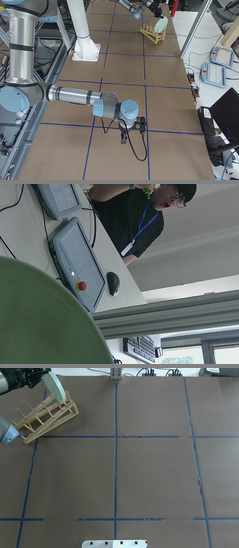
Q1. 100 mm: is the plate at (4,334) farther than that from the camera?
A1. Yes

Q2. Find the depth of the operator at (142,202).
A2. The operator at (142,202) sits about 1543 mm away.

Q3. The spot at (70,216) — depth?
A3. Close to 962 mm.

